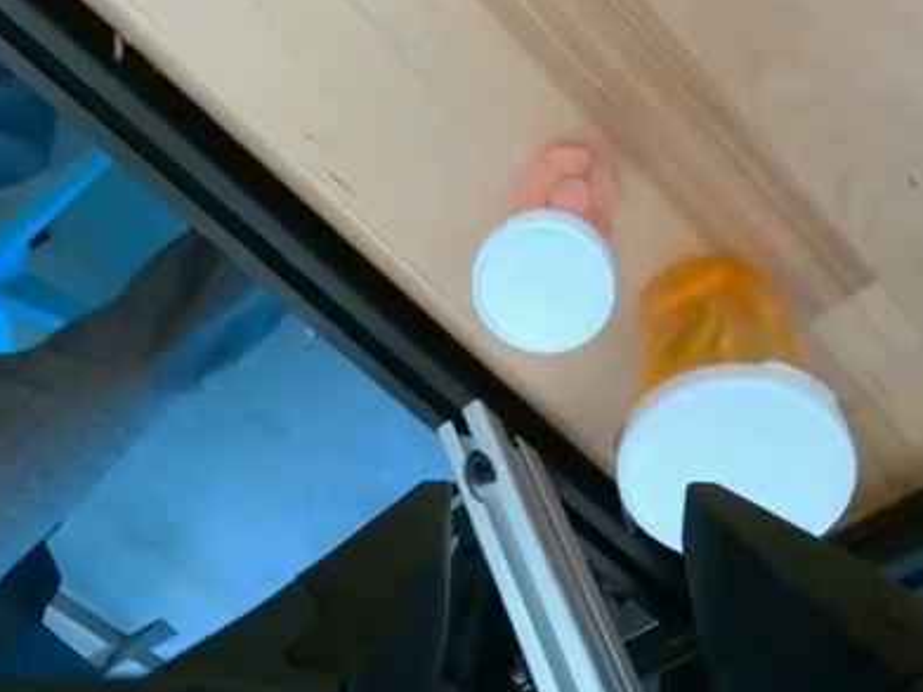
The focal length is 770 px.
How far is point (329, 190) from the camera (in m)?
0.204
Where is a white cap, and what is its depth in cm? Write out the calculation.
Location: (546, 275)
Opposite edges: (544, 211), (544, 353)
Apparent size = 353 - 211 = 142 px
Physical size ≈ 2.6 cm
Distance = focal length * physical size / apparent size = 770 * 2.6 / 142 = 14.1 cm
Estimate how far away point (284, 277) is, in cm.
21.5
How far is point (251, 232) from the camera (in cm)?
21.1
